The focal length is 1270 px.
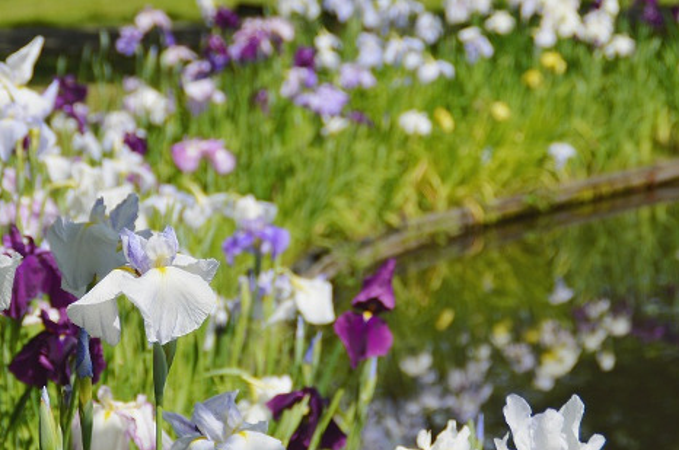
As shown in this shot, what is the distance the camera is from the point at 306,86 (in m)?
6.18

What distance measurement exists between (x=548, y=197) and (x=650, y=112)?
3.91 feet

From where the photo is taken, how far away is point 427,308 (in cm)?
610

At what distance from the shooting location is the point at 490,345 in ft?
18.1

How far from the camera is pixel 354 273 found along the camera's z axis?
21.4ft

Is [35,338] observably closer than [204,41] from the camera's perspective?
Yes

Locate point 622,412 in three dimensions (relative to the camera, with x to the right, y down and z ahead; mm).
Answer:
(1059, 703, 4788)

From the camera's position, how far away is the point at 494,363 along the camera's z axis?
5276 millimetres

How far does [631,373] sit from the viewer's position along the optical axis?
17.1 ft

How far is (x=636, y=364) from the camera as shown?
209 inches

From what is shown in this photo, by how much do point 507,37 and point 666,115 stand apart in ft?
4.09

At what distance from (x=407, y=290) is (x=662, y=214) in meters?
2.36

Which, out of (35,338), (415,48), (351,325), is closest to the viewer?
(35,338)

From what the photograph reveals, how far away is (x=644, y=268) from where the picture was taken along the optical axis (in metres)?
6.82

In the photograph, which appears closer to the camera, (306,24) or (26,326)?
(26,326)

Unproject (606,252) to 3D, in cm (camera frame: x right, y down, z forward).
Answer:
(149, 15, 713)

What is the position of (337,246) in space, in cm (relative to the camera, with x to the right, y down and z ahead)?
(-1, 11, 660)

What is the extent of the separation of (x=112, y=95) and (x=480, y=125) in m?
2.75

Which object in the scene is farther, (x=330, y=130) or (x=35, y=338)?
(x=330, y=130)

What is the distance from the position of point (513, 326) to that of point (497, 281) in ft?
2.56

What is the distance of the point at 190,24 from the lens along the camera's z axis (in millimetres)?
17854

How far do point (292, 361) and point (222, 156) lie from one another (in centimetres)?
137

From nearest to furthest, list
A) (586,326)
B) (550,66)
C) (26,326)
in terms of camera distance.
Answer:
1. (26,326)
2. (586,326)
3. (550,66)
